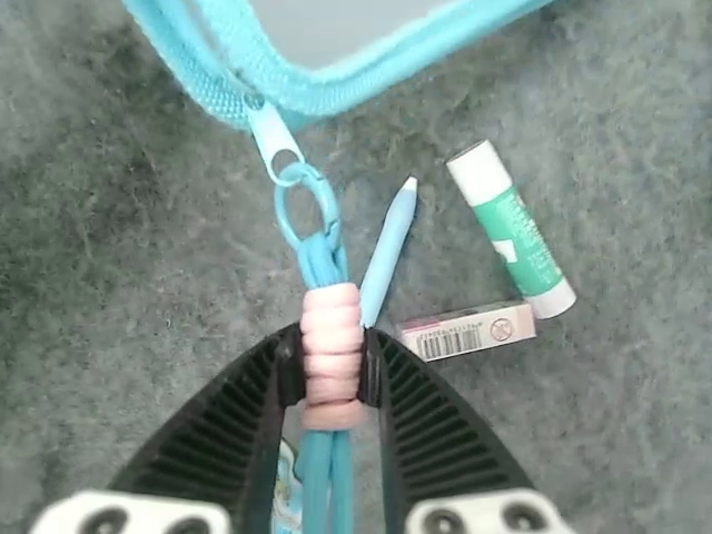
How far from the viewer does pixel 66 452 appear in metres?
0.209

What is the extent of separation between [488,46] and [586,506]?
0.224 metres

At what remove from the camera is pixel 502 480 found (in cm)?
8.5

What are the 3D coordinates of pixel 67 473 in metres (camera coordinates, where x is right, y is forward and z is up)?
(-0.125, 0.210, -0.086)

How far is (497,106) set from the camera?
0.224 meters

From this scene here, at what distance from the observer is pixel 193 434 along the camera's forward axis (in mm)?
90

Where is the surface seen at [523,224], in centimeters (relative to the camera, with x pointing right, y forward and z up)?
(6.5, 20.9, 1.8)

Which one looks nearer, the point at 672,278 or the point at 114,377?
the point at 114,377

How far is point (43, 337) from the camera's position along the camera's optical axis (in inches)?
8.04

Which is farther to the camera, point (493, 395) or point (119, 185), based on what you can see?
point (493, 395)

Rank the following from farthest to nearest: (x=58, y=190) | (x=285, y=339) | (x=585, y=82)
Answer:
(x=585, y=82), (x=58, y=190), (x=285, y=339)

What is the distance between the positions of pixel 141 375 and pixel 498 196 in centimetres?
16.6

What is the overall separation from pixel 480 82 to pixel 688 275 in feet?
0.457

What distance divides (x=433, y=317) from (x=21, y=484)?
0.187m

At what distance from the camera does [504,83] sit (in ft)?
0.736

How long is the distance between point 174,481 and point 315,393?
0.049 m

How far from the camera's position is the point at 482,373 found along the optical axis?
23.4cm

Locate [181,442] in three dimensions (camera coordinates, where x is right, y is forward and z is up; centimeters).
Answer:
(-3.2, 8.8, -3.1)

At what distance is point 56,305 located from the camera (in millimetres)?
204

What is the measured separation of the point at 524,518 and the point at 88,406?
194 millimetres

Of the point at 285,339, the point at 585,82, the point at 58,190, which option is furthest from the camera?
the point at 585,82

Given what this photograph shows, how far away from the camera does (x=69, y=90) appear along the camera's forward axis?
0.650 feet

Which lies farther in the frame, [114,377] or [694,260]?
[694,260]
